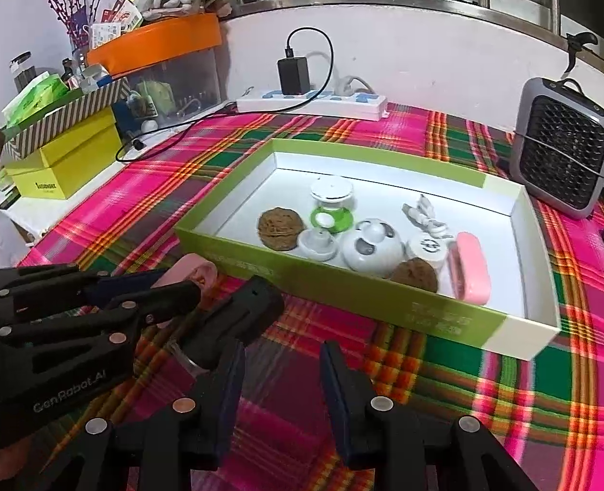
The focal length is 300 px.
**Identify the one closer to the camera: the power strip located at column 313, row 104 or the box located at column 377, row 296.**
The box

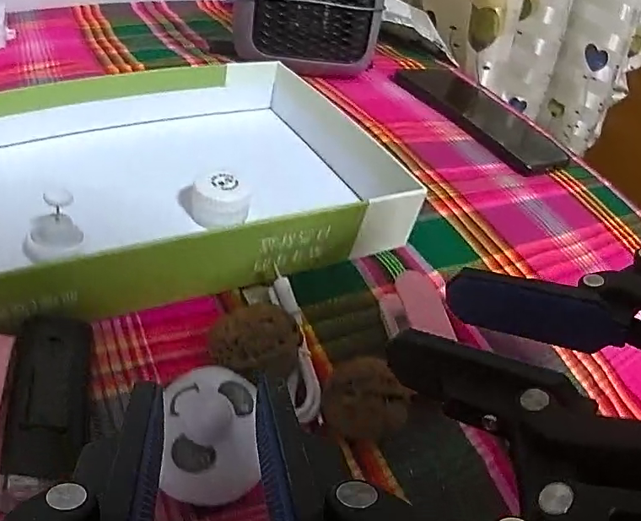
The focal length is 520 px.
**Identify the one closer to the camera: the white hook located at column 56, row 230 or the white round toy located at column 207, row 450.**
The white round toy

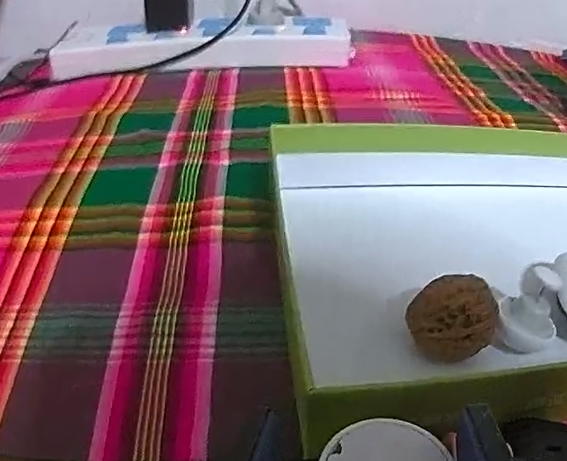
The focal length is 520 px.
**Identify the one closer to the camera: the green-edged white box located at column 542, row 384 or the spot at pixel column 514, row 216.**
The green-edged white box located at column 542, row 384

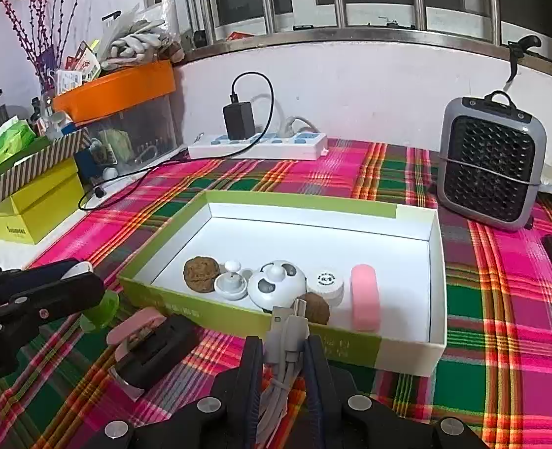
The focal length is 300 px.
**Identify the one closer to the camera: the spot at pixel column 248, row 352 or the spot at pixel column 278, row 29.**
The spot at pixel column 248, row 352

